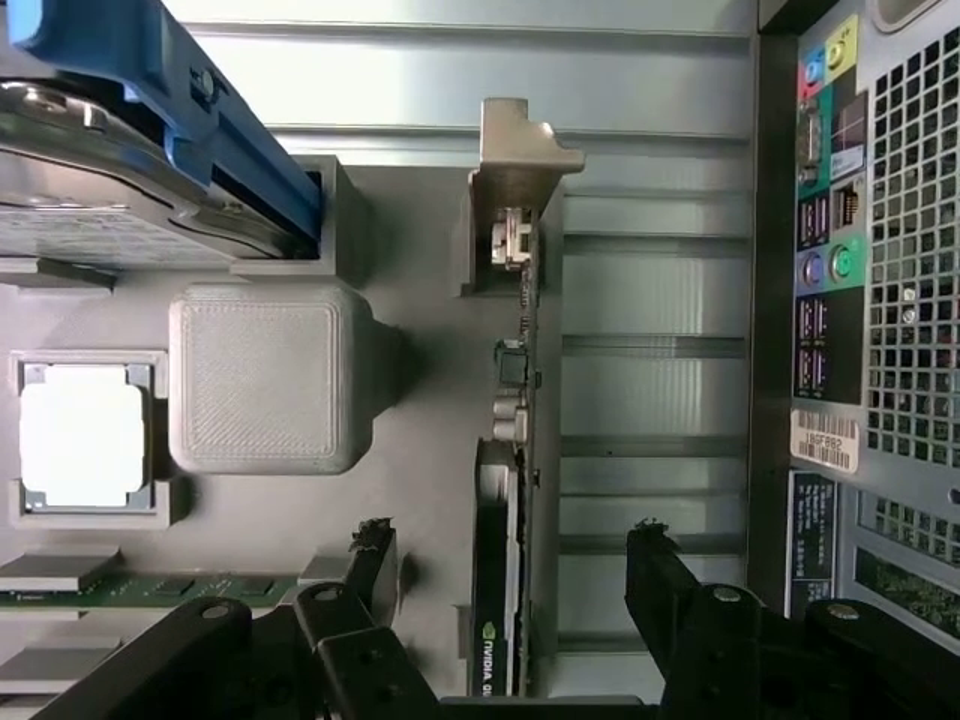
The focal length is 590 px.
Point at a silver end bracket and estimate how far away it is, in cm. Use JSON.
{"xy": [518, 186], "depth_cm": 12.2}
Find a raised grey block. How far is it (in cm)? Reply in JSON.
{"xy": [272, 377], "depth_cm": 8.5}
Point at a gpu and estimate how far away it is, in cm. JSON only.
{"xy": [509, 497], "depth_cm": 15.3}
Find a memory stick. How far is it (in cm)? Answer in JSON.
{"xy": [137, 593], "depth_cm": 20.7}
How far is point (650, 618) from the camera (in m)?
0.12
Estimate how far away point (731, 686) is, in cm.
7.6
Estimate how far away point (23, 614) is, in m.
0.20
